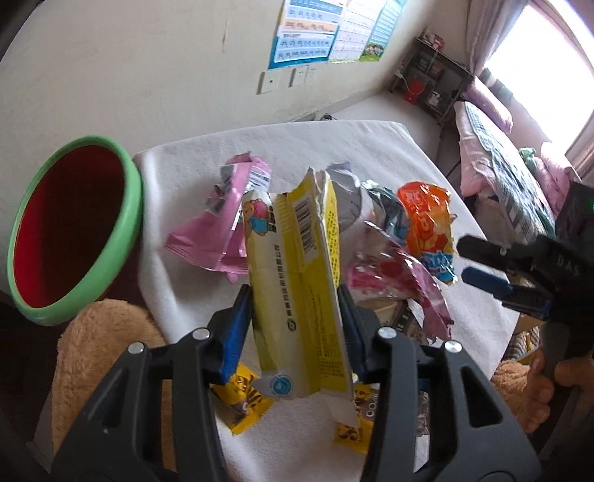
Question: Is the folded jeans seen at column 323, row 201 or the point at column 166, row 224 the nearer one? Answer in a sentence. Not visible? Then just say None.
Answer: None

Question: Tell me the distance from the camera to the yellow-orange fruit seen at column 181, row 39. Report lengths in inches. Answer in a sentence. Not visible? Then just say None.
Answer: None

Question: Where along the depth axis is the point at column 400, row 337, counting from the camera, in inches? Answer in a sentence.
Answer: The point at column 400, row 337 sits 2.8 inches from the camera.

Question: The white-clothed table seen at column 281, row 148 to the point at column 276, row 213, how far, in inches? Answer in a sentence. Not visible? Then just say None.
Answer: Measured in 3D, the distance from the white-clothed table seen at column 281, row 148 to the point at column 276, row 213 is 8.3 inches.

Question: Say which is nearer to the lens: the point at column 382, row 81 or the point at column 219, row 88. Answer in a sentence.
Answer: For the point at column 382, row 81 versus the point at column 219, row 88, closer to the camera is the point at column 219, row 88.

